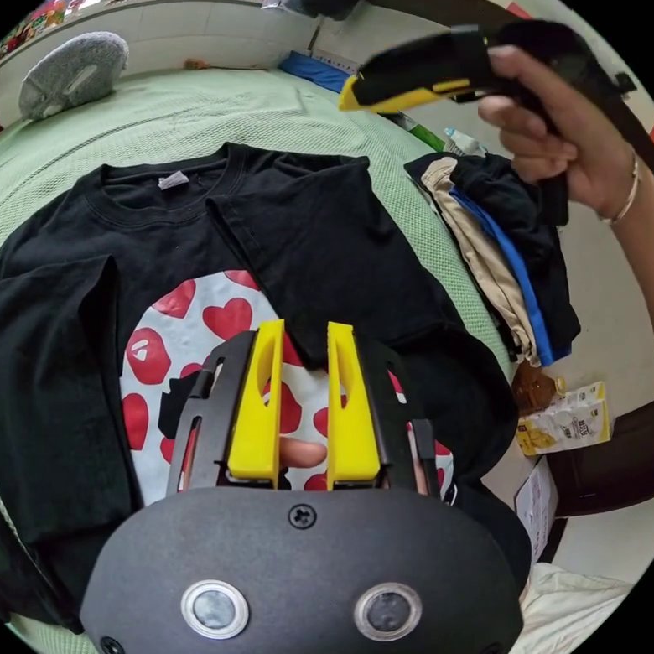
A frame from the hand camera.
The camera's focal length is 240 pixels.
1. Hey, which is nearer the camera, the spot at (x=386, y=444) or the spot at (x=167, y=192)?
The spot at (x=386, y=444).
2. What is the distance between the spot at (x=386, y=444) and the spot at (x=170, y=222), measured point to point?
263 millimetres.
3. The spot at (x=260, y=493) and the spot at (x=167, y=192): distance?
303 millimetres.
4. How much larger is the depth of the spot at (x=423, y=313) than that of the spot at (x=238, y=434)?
188 millimetres.
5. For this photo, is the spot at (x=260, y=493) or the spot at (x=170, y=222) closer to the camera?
The spot at (x=260, y=493).
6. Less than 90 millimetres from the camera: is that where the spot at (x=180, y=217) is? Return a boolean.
False
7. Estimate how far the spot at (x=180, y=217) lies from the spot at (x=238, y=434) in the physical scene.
237 millimetres.
